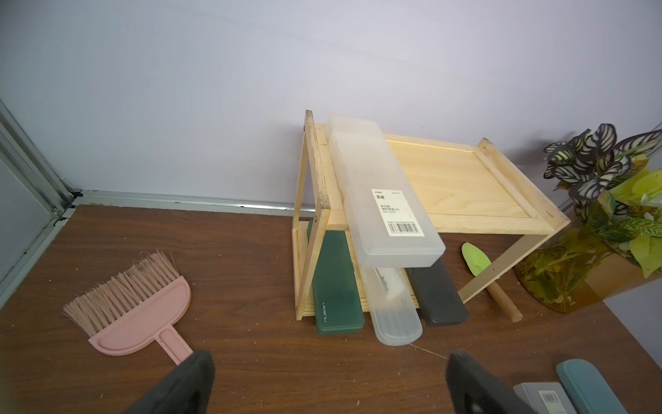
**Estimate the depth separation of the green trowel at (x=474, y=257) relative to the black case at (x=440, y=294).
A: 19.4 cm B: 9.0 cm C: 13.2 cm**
C: 13.2 cm

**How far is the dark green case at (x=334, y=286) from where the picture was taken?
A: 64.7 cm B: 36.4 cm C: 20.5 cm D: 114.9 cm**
B: 36.4 cm

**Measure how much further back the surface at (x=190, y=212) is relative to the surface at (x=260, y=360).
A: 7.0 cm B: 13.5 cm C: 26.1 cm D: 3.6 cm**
B: 13.5 cm

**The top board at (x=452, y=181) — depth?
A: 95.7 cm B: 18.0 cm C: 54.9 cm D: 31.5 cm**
D: 31.5 cm

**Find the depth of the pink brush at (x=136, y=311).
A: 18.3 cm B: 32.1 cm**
B: 32.1 cm

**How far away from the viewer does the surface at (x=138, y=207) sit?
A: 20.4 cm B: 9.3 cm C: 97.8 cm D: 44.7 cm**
D: 44.7 cm

